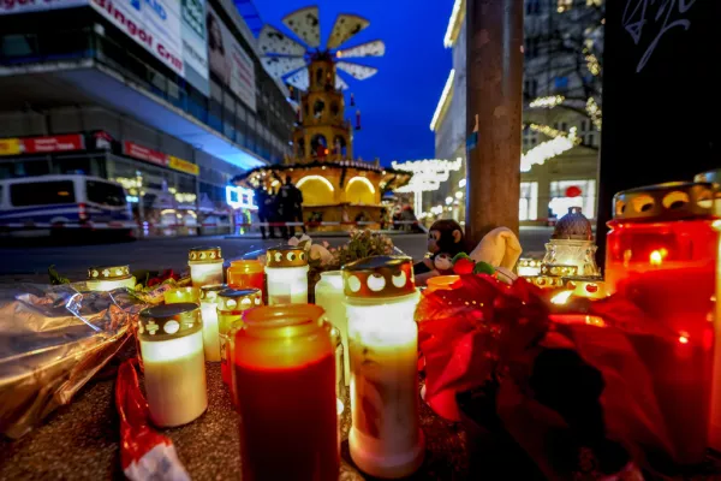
Hey, how wide's the lantern at (673, 296)? Reply in plain English. Answer: Side to side, the width of the lantern at (673, 296) is about 0.086 metres.
Which object, the metal candle lid at (666, 202) or the plush toy at (441, 247), has more distance to the camera? Reply in plain English. Answer: Comparing the metal candle lid at (666, 202) with the plush toy at (441, 247), the object at greater depth is the plush toy.
the depth at the lantern at (673, 296)? Reply in plain English. Answer: The picture puts the lantern at (673, 296) at a depth of 0.324 metres.
Estimate depth: the glass candle holder at (383, 367). Reply in plain English. Answer: Looking through the camera, the glass candle holder at (383, 367) is about 0.319 metres away.
How wide is the glass candle holder at (383, 367), so I know how far to open the claw? Reply in plain English. Answer: The width across the glass candle holder at (383, 367) works out to 0.055 metres.
Please estimate the real-world length of the lantern at (673, 296), taking its longest visible dimension. Reply in plain English. Answer: In real life, the lantern at (673, 296) is about 0.231 metres long.
Whats the length of the metal candle lid at (666, 202)
Reply in plain English. Answer: The longest measurement of the metal candle lid at (666, 202) is around 0.082 metres.
